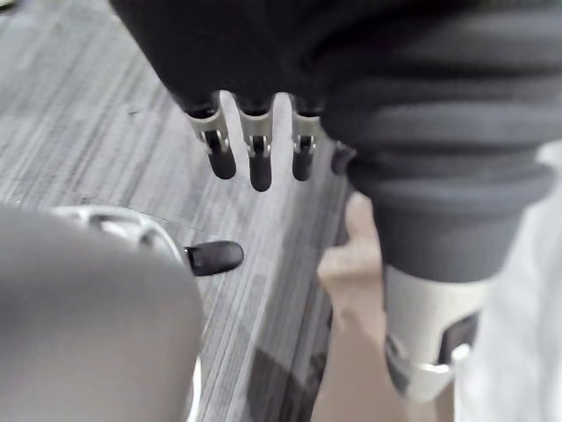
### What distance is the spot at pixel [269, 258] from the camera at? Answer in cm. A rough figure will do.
~65 centimeters.

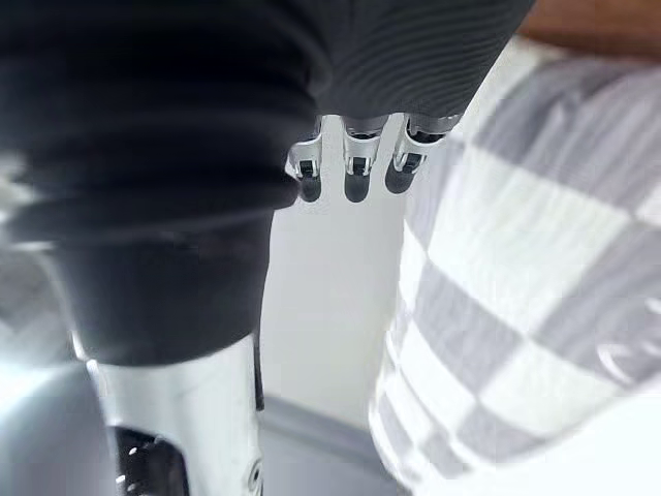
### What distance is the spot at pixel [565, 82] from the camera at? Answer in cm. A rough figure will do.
~24 centimeters.

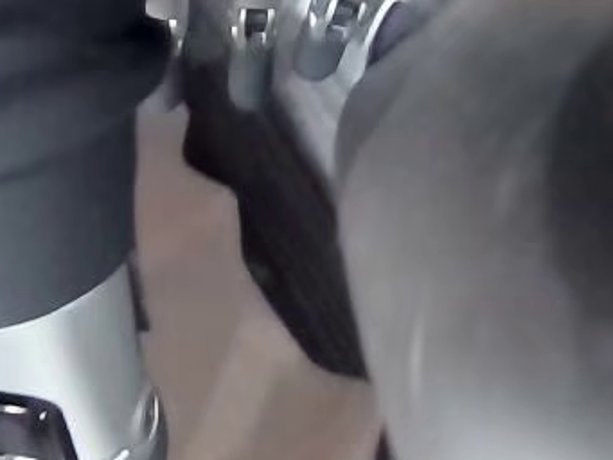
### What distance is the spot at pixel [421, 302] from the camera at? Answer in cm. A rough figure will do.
~8 centimeters.

